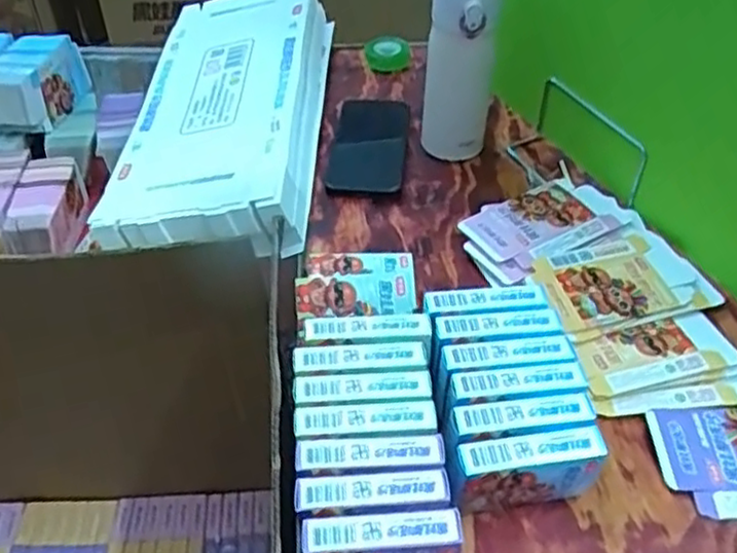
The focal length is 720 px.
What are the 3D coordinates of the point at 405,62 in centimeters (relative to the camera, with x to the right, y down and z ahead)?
(4.6, -26.6, 89.9)

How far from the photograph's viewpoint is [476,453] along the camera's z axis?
17.79 inches

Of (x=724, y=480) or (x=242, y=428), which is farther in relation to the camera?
(x=242, y=428)

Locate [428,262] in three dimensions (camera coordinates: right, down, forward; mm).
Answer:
(54, -13, 660)

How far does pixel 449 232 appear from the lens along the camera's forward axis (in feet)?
2.246

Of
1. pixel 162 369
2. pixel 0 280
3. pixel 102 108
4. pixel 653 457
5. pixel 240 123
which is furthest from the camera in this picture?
pixel 102 108

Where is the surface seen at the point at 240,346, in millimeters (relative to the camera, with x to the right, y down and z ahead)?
(-142, 78, 800)

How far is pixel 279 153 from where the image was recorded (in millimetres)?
693

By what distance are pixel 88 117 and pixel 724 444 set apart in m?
0.814

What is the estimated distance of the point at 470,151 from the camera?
29.82 inches

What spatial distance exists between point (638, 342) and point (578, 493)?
0.149 m

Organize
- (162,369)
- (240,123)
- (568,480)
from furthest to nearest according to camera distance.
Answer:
1. (162,369)
2. (240,123)
3. (568,480)

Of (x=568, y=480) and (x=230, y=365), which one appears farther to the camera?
(x=230, y=365)

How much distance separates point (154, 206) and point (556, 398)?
0.407 meters

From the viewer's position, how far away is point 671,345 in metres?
0.585

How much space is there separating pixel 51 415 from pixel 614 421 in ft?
2.197

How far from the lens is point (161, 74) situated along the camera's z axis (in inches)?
33.13

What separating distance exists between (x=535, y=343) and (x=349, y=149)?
34.7 cm

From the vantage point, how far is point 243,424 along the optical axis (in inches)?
36.78

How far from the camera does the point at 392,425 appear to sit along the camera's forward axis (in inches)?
18.33

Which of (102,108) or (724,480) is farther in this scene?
(102,108)

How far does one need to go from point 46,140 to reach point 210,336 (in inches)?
13.92

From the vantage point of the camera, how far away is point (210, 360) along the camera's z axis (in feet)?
2.671
